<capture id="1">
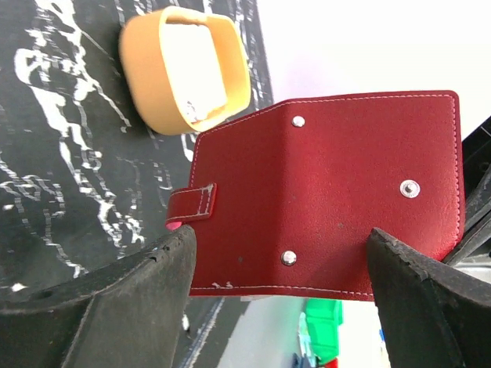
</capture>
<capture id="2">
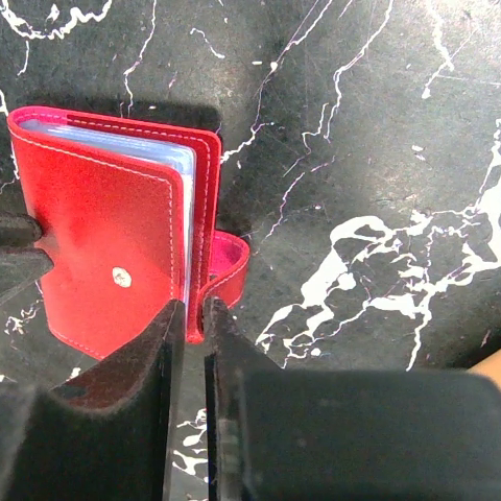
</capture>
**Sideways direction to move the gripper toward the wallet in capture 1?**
right

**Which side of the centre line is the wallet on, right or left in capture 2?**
left

